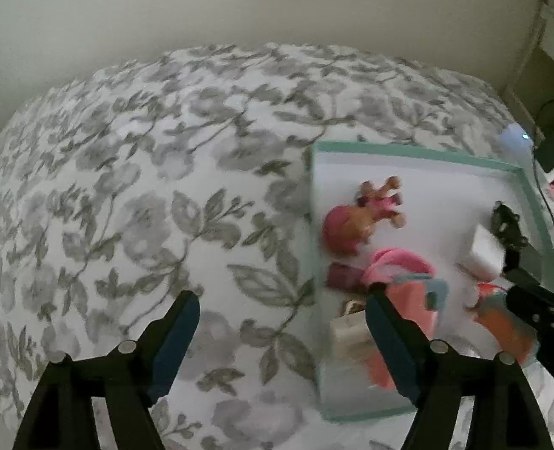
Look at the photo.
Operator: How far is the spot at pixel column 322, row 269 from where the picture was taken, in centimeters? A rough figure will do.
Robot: about 21 cm
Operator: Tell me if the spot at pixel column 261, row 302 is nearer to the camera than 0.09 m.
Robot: no
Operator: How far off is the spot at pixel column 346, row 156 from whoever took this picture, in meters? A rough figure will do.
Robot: about 0.25 m
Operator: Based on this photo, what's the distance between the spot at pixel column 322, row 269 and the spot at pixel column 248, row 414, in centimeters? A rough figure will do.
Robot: about 13 cm
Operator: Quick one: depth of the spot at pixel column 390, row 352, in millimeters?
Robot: about 80 mm
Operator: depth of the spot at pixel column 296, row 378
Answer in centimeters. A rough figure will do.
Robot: about 17 cm
